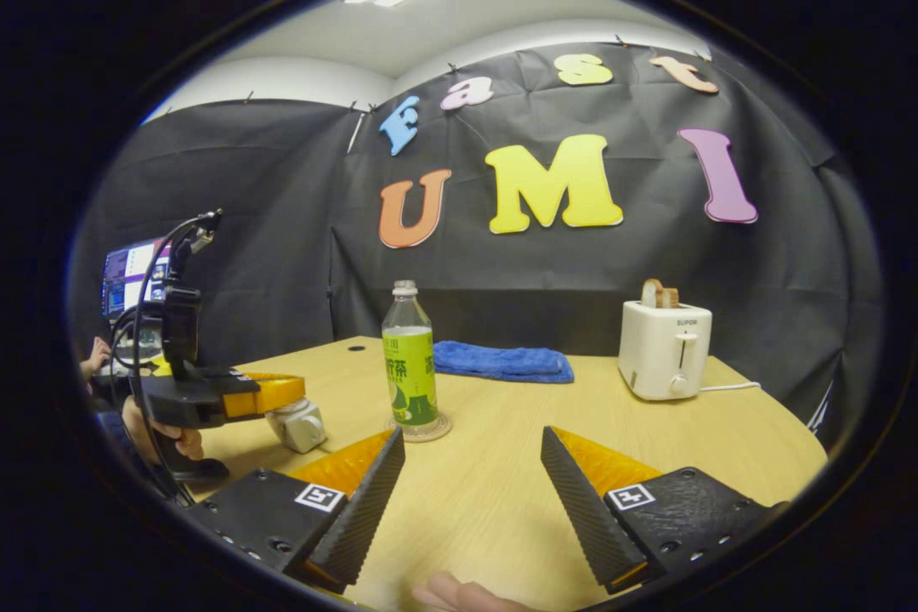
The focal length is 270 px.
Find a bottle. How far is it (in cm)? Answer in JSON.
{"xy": [406, 324], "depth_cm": 30.3}
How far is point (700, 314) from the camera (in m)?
0.293
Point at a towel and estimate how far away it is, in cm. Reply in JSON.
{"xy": [501, 364], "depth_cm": 54.4}
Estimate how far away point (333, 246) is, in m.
1.149
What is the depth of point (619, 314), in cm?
57.1
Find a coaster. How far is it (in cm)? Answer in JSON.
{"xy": [428, 434], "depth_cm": 31.5}
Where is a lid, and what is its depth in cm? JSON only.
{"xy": [406, 286], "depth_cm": 31.6}
